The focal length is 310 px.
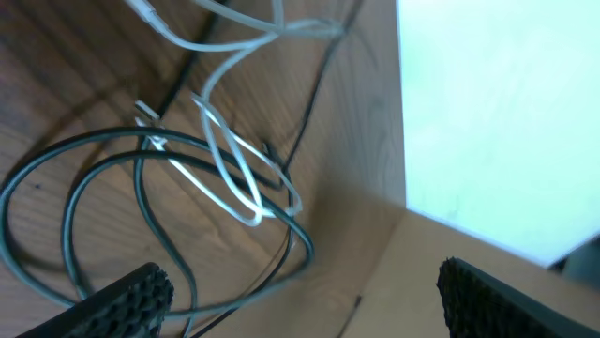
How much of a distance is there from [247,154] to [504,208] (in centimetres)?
61.0

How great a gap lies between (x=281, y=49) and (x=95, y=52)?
0.132 m

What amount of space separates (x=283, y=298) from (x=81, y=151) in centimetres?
33.2

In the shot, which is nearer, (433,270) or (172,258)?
(172,258)

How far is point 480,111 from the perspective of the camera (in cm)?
44.9

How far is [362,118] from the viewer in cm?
40.5

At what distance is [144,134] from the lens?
16.5 centimetres

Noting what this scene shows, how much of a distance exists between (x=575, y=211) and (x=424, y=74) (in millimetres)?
370

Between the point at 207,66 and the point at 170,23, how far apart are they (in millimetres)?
33

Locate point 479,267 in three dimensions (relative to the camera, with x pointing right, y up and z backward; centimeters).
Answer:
(45.2, -25.0, -77.2)

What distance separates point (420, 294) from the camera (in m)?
0.781

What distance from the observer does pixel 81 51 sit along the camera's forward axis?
0.441 feet

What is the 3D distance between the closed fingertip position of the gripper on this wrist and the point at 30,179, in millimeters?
133

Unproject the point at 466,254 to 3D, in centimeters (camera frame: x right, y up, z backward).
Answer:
(43.0, -22.5, -79.4)

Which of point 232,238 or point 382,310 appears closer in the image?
point 232,238

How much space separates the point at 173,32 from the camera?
16.4cm

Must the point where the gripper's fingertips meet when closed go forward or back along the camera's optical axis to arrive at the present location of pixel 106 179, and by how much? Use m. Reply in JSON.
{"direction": "forward", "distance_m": 0.069}

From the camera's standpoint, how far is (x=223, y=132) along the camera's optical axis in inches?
7.86

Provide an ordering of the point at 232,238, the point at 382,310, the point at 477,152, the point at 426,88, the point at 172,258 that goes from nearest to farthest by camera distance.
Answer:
1. the point at 172,258
2. the point at 232,238
3. the point at 426,88
4. the point at 477,152
5. the point at 382,310

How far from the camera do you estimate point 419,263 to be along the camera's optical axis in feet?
2.686

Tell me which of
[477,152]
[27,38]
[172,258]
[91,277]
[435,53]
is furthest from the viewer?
[477,152]

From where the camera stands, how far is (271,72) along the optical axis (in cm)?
23.7

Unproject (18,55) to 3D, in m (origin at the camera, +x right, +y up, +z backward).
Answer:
(-0.112, 0.045, -0.119)

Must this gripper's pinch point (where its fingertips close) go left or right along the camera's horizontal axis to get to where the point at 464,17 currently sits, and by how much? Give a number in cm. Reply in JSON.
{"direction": "right", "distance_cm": 18.6}

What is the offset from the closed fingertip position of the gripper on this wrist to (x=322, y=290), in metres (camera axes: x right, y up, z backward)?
(0.035, -0.178, -0.436)

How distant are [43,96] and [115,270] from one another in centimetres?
11.2

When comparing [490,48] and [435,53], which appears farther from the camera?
[435,53]
